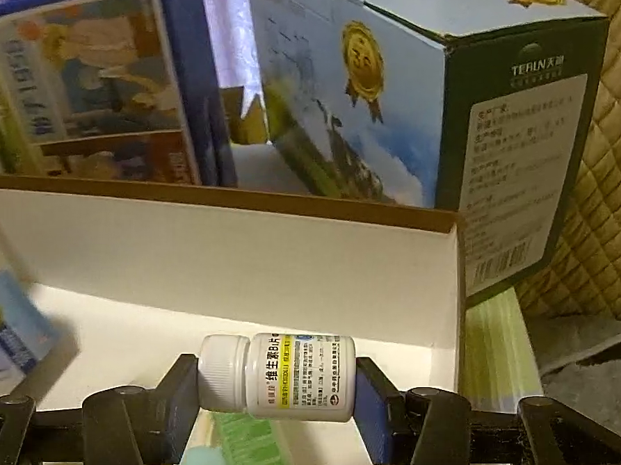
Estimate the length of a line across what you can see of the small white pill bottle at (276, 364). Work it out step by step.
Physical span ≈ 2.3 cm
Edges: (275, 417), (278, 333)
Span in the image = √((278 − 275)² + (417 − 333)²) = 84 px
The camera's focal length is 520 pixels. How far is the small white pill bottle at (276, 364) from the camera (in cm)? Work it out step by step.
Depth = focal length × physical span / span in the image = 520 × 2.3 / 84 = 14.2 cm
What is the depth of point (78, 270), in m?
0.375
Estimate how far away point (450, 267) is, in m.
0.265
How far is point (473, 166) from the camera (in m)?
0.257
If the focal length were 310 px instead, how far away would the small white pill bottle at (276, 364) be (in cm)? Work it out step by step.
Depth = focal length × physical span / span in the image = 310 × 2.3 / 84 = 8.5 cm
